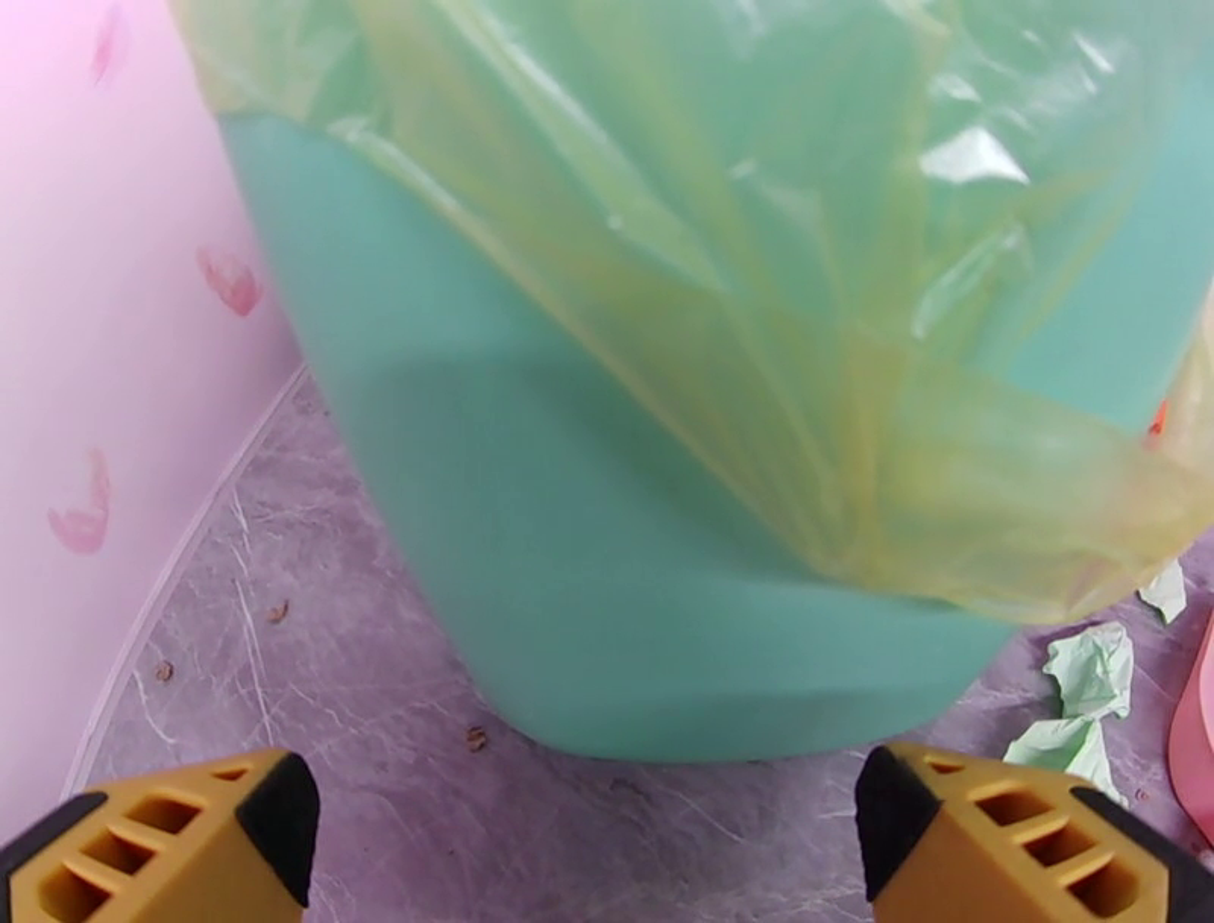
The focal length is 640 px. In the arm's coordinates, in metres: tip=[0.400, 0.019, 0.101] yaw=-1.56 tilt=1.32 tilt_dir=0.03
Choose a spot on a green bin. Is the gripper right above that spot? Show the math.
Green bin: pixel (639, 532)
Where the gripper would land: (621, 891)
Offset right in the picture: about 0.006 m
Offset up in the picture: about 0.031 m
Picture right, in the arm's axes = (cos(yaw), sin(yaw)) = (cos(-1.56), sin(-1.56)) = (0.011, -1.000)
Picture up, in the arm's axes = (-sin(yaw), cos(yaw)) = (1.000, 0.011)
Move = offset right * picture right + offset up * picture up = 0.006 * (0.011, -1.000) + 0.031 * (1.000, 0.011) = (0.031, -0.006) m
New position = tip + move = (0.400, 0.019) + (0.031, -0.006) = (0.431, 0.013) m
Length of the move = sqrt(0.031^2 + (-0.006)^2) = 0.032 m
Lined up (within 0.02 m)? 0.032 >= 0.02, so no
